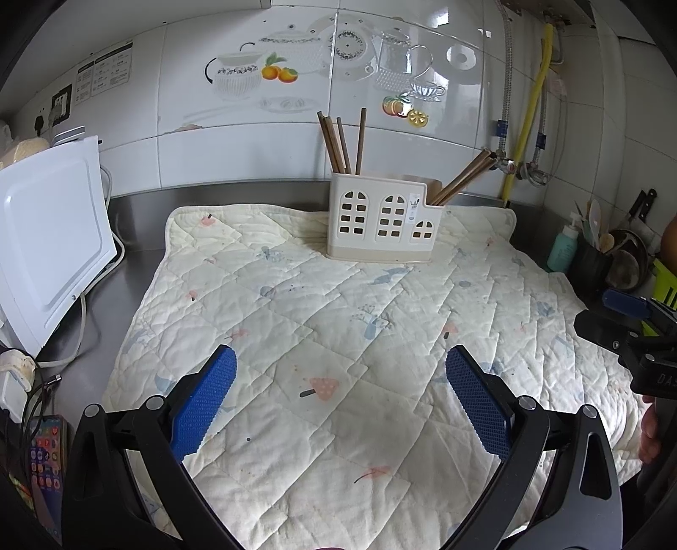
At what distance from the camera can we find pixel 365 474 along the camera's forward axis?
0.152 m

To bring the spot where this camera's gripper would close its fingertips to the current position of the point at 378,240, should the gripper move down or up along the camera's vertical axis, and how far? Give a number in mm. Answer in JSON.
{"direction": "up", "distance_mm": 89}

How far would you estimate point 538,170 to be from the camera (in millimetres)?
472

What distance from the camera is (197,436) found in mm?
64

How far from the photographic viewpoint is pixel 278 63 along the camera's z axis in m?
0.339

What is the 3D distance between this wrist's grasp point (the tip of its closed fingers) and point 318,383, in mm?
117

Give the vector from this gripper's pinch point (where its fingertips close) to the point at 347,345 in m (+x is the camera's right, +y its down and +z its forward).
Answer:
(0.007, 0.041, 0.140)

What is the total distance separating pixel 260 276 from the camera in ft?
1.216

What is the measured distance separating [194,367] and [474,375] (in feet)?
0.807

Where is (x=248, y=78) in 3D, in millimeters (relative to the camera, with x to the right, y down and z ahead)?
(-163, -342, 343)

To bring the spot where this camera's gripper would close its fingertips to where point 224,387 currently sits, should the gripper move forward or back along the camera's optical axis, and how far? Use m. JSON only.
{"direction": "back", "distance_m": 0.038}

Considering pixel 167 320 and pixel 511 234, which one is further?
pixel 511 234

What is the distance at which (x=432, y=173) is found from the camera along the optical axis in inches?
19.88

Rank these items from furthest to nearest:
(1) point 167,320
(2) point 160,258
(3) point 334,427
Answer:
(2) point 160,258 → (1) point 167,320 → (3) point 334,427

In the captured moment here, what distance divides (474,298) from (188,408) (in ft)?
1.294

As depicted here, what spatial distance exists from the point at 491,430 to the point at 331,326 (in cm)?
23.9

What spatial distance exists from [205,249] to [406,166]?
16.56 inches

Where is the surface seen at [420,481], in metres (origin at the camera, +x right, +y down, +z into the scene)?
(0.060, 0.158, 0.145)

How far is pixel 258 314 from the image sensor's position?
0.983 feet

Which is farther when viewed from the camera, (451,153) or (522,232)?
(522,232)

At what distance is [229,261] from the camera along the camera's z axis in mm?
399

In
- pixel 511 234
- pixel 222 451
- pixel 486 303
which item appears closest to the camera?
pixel 222 451

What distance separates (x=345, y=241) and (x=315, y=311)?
0.152 m

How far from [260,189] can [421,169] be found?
0.326 metres

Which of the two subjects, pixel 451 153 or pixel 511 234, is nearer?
pixel 451 153

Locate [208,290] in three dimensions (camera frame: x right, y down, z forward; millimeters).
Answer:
(-183, 24, 327)

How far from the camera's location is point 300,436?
0.177m
